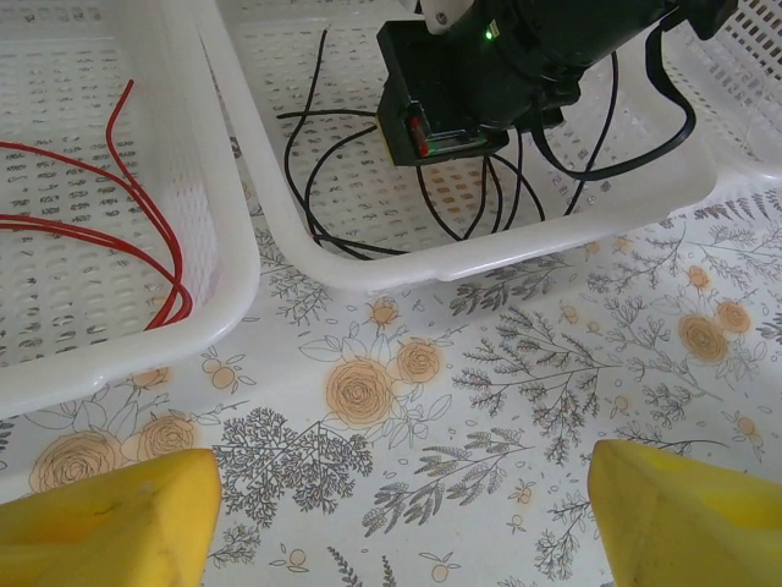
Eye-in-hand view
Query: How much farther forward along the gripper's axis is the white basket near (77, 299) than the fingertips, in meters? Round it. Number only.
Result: 0.17
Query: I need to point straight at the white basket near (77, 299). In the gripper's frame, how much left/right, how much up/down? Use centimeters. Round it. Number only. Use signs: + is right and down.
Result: (-18, 5)
